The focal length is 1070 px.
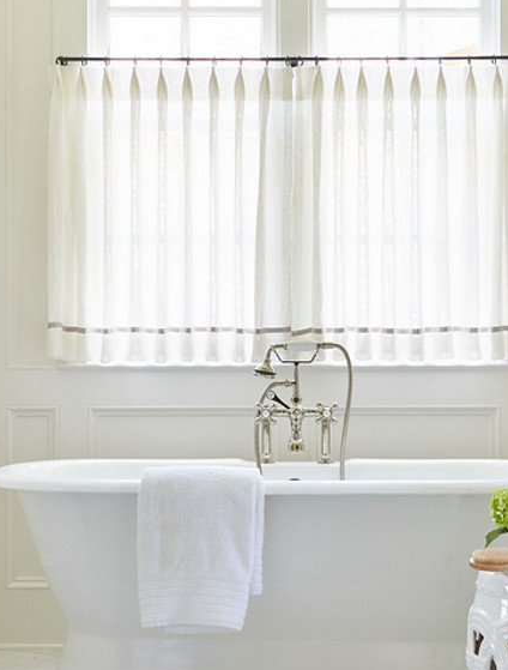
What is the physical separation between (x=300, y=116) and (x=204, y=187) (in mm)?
401

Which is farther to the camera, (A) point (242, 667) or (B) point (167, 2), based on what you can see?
(B) point (167, 2)

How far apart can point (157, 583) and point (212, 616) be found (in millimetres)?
164

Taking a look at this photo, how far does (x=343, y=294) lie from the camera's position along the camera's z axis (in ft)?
11.7

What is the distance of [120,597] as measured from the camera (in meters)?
2.93

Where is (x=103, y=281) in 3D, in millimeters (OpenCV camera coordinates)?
(-500, -180, 3589)

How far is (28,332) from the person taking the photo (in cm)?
366

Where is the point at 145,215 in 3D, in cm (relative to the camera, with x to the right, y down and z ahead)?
(-36, -40, 361)

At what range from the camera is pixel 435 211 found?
3.55m

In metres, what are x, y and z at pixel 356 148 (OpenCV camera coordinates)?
(0.34, -0.63, 3.57)

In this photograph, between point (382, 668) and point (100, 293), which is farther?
point (100, 293)

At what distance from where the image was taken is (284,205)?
3581 millimetres

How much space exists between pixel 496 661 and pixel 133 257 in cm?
175

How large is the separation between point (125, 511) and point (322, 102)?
1.54m

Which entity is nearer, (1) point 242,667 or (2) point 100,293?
(1) point 242,667

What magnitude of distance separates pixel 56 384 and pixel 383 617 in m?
1.39

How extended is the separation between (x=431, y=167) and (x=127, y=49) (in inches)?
44.7

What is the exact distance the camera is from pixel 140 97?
3601 mm

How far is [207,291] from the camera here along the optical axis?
3.59 metres

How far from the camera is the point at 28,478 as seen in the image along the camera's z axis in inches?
116

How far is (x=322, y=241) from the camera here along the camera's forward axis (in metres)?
3.56
